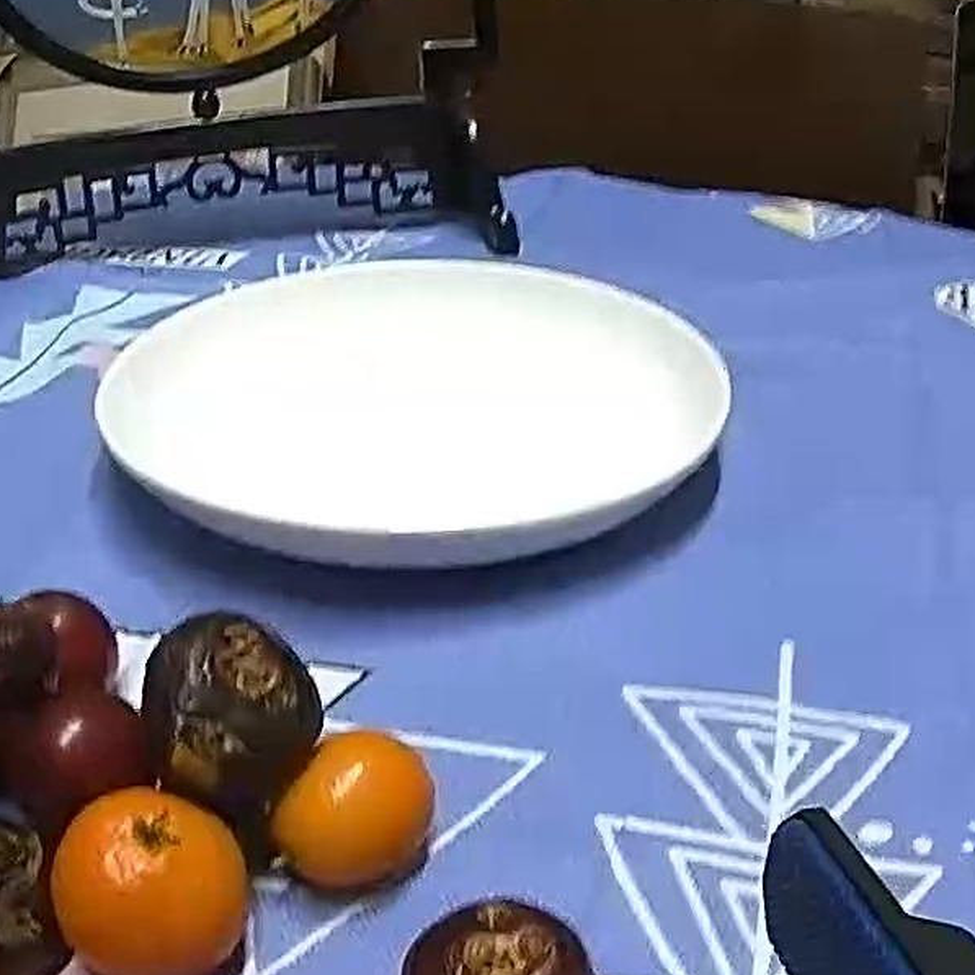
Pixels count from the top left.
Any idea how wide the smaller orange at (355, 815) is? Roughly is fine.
~35 mm

